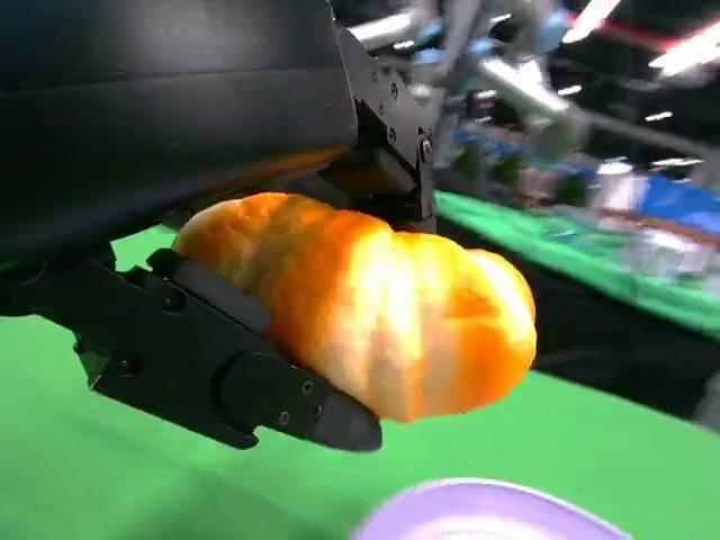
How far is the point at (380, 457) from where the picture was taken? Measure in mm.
about 258 mm
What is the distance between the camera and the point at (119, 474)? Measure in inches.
about 7.8 in
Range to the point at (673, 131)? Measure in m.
about 2.892 m
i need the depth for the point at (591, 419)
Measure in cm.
about 38.0 cm
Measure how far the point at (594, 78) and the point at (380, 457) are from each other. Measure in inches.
about 131.5 in
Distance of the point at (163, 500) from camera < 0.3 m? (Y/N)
Y
